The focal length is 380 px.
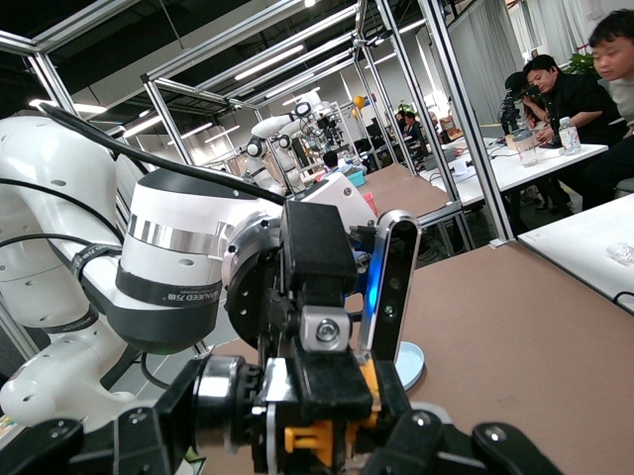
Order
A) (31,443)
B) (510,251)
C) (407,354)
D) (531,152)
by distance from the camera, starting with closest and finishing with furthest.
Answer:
(31,443), (407,354), (510,251), (531,152)

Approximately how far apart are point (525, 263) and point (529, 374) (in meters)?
0.45

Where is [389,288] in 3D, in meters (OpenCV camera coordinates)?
(0.034, 0.024, 0.188)

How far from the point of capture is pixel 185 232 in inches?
11.33

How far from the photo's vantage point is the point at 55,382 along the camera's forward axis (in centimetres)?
59.6

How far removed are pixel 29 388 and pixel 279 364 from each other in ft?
2.09

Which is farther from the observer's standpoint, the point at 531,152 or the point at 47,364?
the point at 531,152

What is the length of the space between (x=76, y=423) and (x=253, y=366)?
0.182 ft

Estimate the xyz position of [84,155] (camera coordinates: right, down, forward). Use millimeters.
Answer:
(-304, -108, 492)

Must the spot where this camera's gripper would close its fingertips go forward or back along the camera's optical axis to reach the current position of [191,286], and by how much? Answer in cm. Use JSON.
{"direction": "forward", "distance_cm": 13.7}

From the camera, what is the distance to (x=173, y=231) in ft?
0.94

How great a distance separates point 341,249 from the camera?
16.3 cm

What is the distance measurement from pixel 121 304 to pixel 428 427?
0.28 meters

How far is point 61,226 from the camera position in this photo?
0.44m

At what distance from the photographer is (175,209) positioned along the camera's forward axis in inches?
11.23

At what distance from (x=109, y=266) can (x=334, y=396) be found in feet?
1.09

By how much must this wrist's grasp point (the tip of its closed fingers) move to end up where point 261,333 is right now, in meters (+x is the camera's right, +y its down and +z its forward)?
(-0.024, -0.003, 0.066)

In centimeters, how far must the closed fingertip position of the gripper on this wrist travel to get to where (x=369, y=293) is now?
5.6

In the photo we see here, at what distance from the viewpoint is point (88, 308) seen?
70.0 cm

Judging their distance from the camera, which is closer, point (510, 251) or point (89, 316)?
point (89, 316)

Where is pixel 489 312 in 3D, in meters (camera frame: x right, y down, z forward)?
(0.411, 0.177, 0.920)

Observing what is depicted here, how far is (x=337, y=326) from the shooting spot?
0.471 feet

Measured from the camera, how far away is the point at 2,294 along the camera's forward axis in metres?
0.62

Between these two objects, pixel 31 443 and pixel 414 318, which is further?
pixel 414 318

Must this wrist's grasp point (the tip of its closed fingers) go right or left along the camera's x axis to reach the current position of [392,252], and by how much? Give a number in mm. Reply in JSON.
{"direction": "right", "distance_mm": 46}

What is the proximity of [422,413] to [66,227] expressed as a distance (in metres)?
0.46

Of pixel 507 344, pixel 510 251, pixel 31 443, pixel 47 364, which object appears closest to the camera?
pixel 31 443
